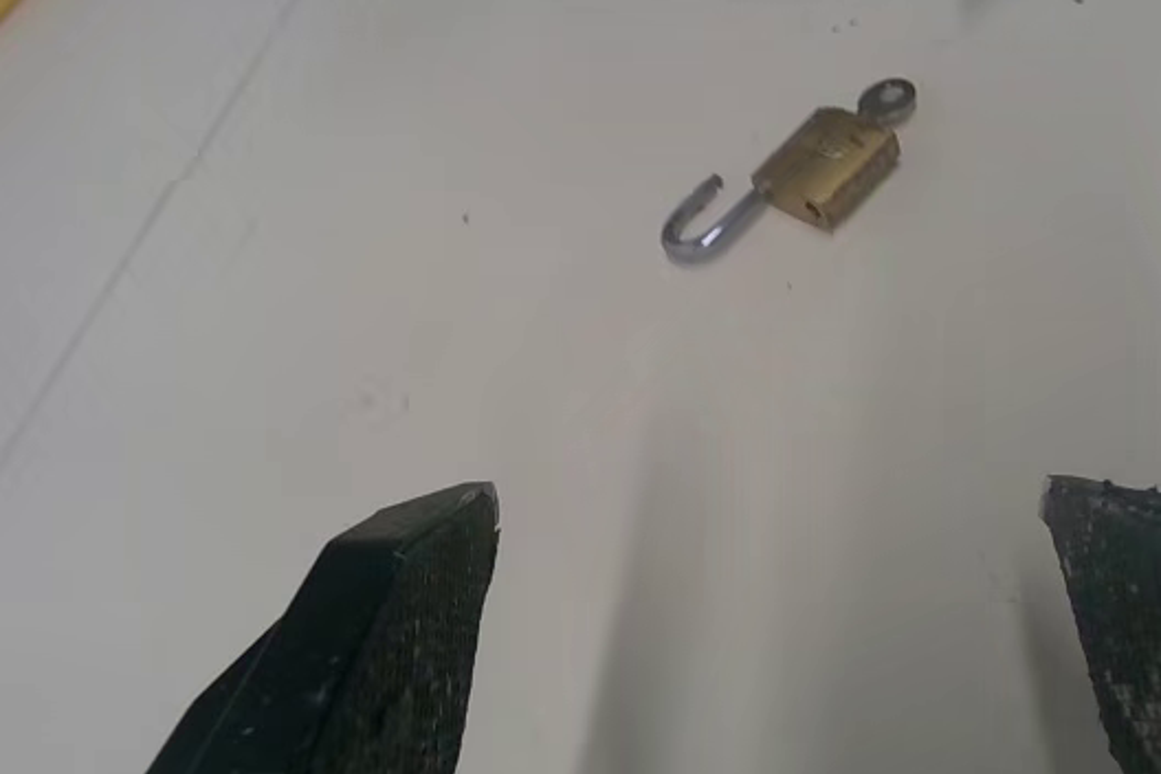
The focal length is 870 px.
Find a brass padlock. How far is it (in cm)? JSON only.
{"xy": [843, 152], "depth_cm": 18.0}
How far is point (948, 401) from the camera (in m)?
0.151
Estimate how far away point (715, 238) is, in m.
0.191
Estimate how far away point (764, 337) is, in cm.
17.3
